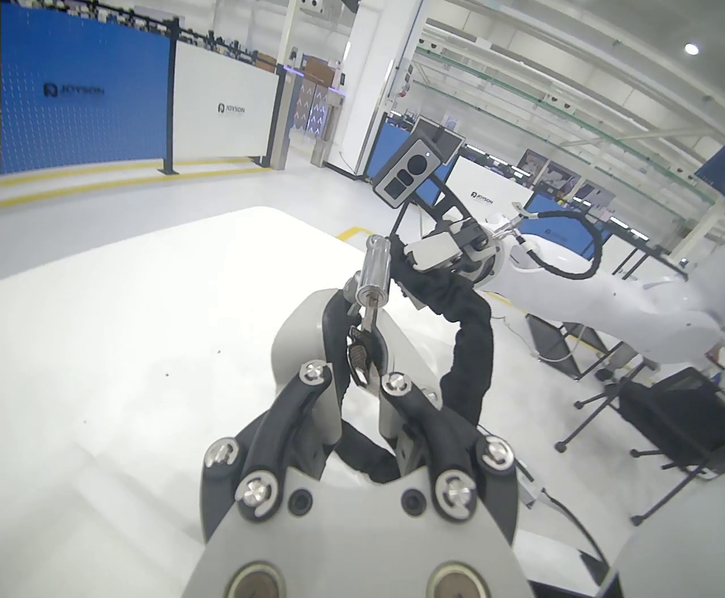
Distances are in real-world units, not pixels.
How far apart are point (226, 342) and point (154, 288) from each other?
0.431 ft

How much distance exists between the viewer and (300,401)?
83 millimetres

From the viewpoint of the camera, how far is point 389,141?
4.149 m

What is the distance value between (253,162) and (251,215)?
3.389 meters

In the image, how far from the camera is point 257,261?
1.585ft

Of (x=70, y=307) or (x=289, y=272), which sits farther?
(x=289, y=272)

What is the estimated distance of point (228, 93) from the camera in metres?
2.438

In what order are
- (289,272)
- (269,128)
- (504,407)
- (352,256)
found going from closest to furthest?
(289,272)
(352,256)
(504,407)
(269,128)

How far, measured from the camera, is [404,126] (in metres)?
3.966

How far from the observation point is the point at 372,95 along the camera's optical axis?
377.8 cm

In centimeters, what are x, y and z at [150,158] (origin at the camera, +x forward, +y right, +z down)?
(217.2, -172.7, -127.0)

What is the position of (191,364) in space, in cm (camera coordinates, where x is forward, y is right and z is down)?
(28.7, -17.7, 6.0)

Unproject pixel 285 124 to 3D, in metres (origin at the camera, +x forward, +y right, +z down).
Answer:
(3.253, -0.866, -2.269)

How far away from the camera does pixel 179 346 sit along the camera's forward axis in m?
0.298

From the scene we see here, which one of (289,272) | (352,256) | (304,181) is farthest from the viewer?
(304,181)

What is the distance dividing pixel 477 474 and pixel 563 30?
539.1cm

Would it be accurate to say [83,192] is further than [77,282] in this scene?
Yes

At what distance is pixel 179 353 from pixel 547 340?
283.3 cm

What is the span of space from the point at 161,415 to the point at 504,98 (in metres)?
5.785

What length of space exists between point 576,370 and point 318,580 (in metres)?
2.740

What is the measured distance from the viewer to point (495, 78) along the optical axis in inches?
157.79

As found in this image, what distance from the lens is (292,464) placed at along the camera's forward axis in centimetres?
7.2

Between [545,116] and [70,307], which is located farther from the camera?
[545,116]
